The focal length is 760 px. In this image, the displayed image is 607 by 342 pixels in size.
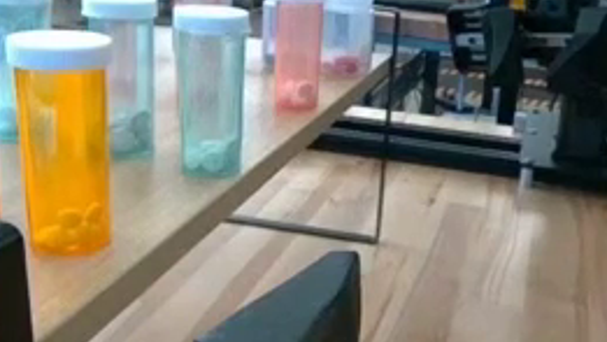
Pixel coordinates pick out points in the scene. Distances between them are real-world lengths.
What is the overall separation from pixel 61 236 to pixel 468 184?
1.737 ft

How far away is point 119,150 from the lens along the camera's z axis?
12.53 inches

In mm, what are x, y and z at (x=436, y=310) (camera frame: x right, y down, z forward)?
(88, 93, 495)

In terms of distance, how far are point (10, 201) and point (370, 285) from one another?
29.9cm

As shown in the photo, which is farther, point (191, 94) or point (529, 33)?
point (529, 33)

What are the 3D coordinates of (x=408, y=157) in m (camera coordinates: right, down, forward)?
(0.109, -0.014, 0.774)

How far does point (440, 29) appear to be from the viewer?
1787 millimetres

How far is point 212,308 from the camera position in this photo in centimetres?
49.9

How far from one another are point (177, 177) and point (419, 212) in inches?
15.02

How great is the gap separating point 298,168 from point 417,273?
230 mm

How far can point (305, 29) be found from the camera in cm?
39.0

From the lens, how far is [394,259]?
0.57m

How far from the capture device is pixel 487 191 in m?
0.70

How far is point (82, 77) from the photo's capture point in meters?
0.23

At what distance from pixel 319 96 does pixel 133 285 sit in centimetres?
21.4

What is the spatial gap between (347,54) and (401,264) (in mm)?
169

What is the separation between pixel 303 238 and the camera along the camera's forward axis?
59.6cm

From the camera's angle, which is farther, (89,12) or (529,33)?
(529,33)

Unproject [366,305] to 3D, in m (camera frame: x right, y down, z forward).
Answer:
(0.043, 0.089, 0.502)

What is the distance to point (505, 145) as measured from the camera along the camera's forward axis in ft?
2.60
